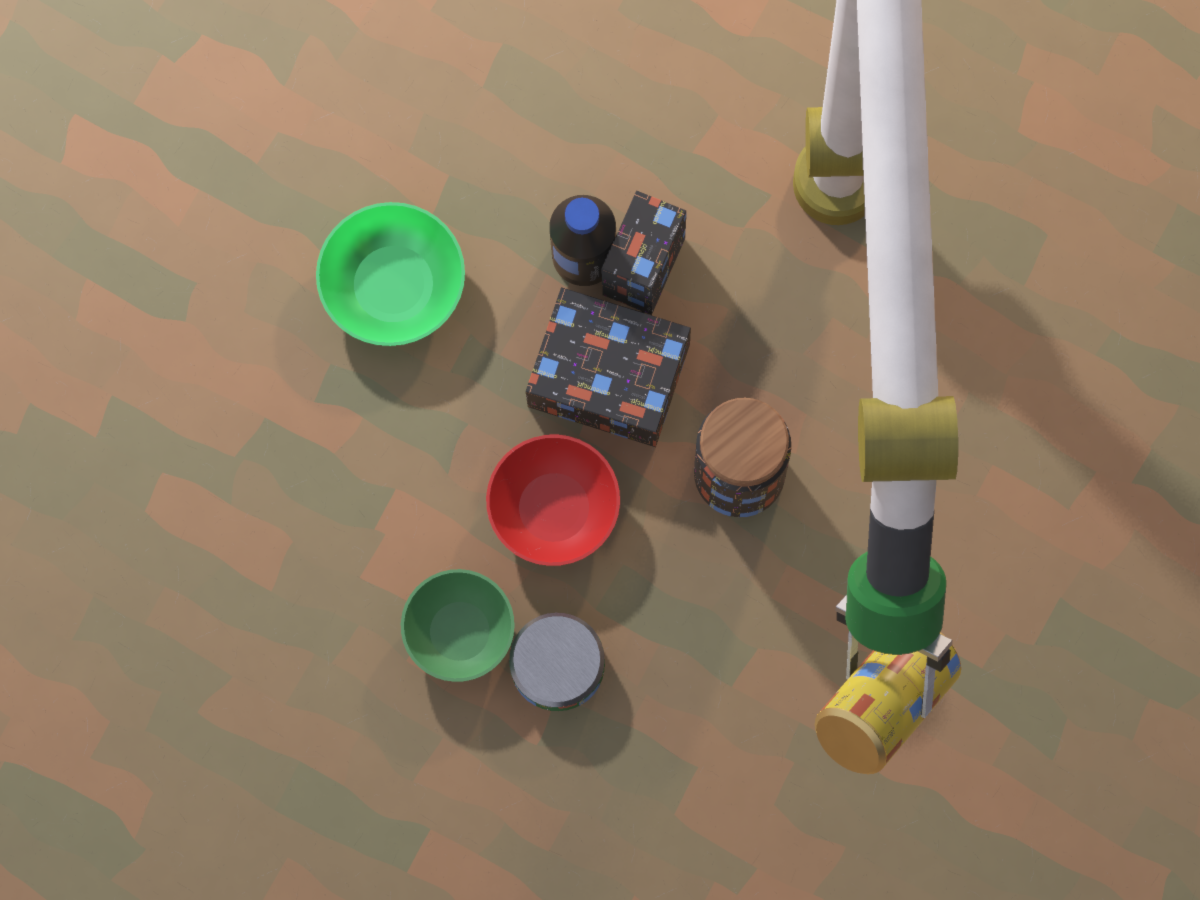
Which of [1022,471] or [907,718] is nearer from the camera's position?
[907,718]

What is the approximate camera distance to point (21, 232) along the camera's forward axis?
283.7 centimetres

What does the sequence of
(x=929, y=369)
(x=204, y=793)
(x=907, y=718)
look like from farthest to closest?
(x=204, y=793), (x=907, y=718), (x=929, y=369)

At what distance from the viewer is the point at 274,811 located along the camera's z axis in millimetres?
2715

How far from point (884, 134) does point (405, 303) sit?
27.90 inches

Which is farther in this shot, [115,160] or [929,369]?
[115,160]

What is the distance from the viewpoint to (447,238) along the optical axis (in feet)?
9.17

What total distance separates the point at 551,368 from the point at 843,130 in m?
0.34

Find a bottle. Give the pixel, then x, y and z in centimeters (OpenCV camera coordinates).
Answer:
[581, 238], at (-1.7, -18.9, 271.5)

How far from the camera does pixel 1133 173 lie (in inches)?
111.65

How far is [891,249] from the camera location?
2.22 metres

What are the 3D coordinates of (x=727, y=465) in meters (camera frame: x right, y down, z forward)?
(0.111, 0.013, 2.638)

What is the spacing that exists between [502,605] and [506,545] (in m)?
0.05

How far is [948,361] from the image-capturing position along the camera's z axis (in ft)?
9.18

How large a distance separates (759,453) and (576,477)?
208 millimetres

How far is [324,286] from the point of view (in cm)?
278.9

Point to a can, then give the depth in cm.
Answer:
(879,709), 237.2 cm

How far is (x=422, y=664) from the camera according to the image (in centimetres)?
271.3

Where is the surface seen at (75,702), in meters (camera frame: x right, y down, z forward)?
(-0.472, 0.227, 2.739)
